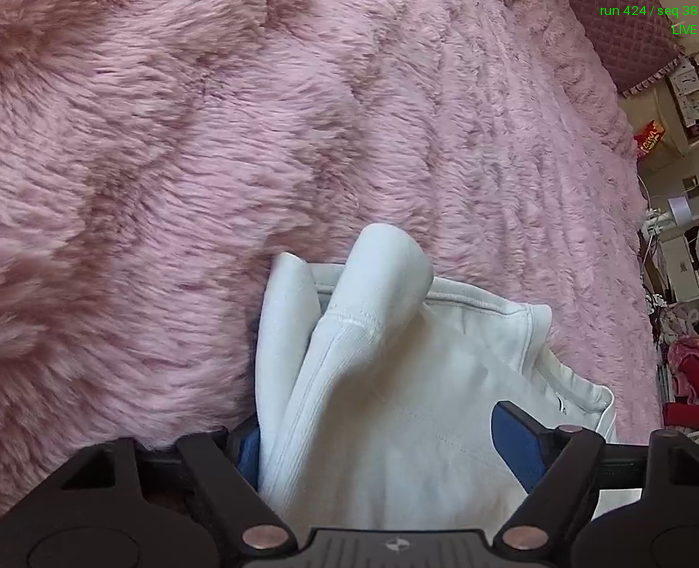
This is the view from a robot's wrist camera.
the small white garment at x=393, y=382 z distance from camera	0.18 m
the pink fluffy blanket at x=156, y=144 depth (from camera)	0.13 m
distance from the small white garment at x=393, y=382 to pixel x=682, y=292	2.68 m
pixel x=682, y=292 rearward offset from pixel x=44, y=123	1.96 m
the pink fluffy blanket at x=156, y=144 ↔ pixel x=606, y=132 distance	1.39 m
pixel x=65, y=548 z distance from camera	0.05 m
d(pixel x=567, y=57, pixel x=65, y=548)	1.41 m
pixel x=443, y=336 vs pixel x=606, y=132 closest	pixel x=443, y=336
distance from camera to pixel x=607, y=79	1.27 m
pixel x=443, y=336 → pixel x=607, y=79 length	1.56 m
